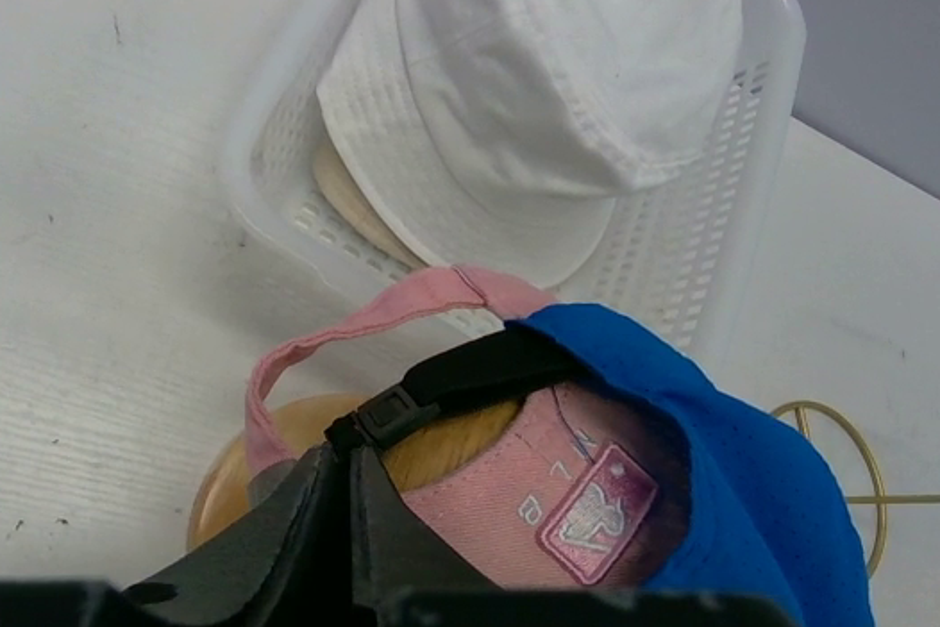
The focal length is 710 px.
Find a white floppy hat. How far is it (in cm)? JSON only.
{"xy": [513, 84], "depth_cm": 30.8}
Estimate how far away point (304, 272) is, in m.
0.287
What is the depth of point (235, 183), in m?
0.282
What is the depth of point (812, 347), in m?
0.545
